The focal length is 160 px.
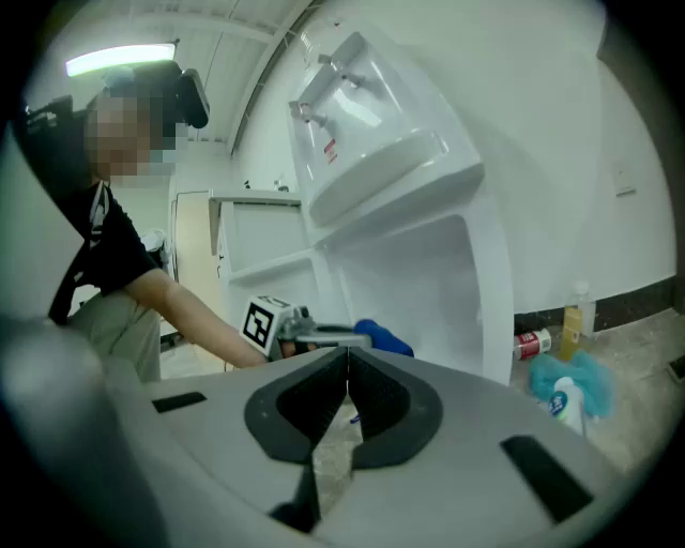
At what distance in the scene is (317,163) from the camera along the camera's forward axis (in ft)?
0.99

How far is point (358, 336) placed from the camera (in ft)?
0.69

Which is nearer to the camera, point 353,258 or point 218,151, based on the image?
point 353,258

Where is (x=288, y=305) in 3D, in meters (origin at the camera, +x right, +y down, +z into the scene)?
(-0.092, 0.055, 0.246)

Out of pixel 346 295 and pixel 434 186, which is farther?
pixel 346 295

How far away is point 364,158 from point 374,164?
0.039 ft

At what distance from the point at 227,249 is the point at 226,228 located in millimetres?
96

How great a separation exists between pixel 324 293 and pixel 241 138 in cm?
304.4

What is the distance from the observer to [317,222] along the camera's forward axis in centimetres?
27.3

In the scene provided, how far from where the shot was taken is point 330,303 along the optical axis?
1.077 feet

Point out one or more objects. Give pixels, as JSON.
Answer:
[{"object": "yellow bottle", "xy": [576, 316]}, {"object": "cloth", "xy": [384, 336]}, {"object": "cabinet", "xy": [419, 288]}, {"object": "red can", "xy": [533, 346]}]

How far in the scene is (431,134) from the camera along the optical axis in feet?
0.40

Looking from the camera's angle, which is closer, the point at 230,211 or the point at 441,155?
the point at 441,155

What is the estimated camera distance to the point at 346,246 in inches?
12.02

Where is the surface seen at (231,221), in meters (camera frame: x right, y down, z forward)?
(-0.490, -0.215, 0.591)

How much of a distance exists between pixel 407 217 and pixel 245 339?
0.29m

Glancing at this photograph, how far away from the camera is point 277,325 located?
0.20 meters

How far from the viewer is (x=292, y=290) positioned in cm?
37.6
